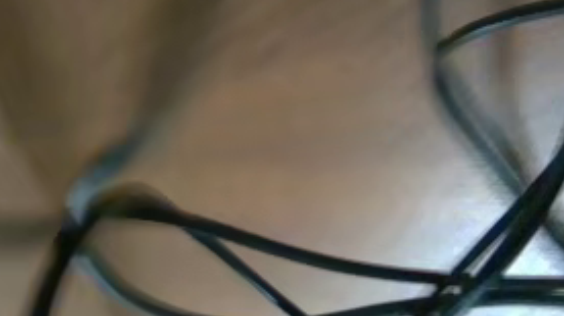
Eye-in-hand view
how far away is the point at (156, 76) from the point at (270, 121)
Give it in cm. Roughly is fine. I get 10 centimeters.
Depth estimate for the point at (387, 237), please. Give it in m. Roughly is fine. Looks like 0.27 meters.
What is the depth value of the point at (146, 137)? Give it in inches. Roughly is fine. 17 inches or so.
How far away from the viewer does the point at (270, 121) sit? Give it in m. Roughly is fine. 0.30 meters from the camera.
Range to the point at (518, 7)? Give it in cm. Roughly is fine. About 18 centimeters from the camera.
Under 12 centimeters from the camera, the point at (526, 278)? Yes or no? no
